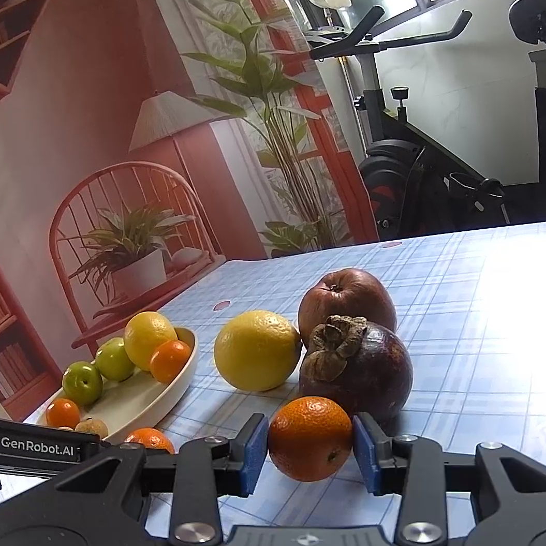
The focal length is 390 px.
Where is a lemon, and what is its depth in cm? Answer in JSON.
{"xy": [257, 350], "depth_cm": 24.5}
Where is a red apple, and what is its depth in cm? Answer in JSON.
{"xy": [349, 292], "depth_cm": 24.1}
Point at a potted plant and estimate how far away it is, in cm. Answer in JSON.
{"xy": [128, 247], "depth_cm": 87.6}
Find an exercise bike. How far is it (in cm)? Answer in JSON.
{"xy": [424, 189], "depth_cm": 107.5}
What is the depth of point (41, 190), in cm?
72.9
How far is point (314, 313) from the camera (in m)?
0.243
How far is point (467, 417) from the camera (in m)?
0.181
